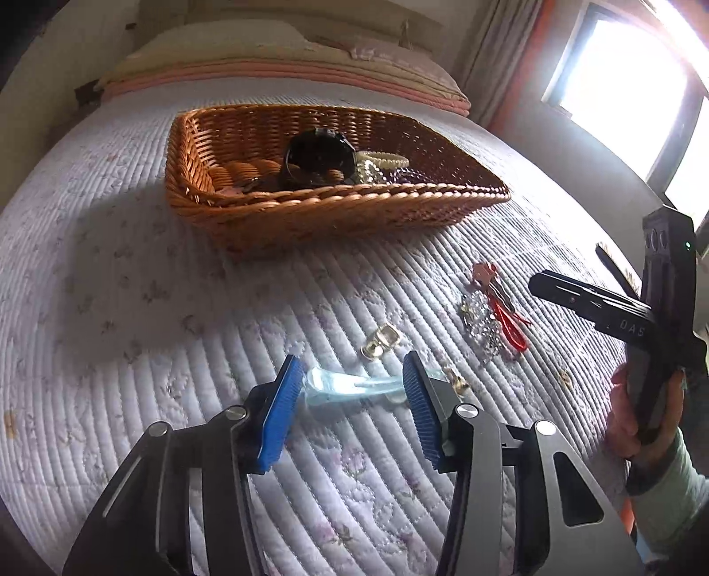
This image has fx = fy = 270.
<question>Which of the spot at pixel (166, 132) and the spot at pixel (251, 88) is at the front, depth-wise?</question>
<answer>The spot at pixel (166, 132) is nearer.</answer>
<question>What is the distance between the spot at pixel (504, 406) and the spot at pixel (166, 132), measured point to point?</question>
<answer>I'd say 490 mm.</answer>
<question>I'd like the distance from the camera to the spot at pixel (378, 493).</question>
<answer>Approximately 102 mm.</answer>
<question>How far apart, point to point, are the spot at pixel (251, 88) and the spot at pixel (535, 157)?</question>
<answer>Just about 1729 mm.</answer>
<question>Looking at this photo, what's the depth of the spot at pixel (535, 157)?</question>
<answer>Roughly 1355 mm from the viewpoint.</answer>
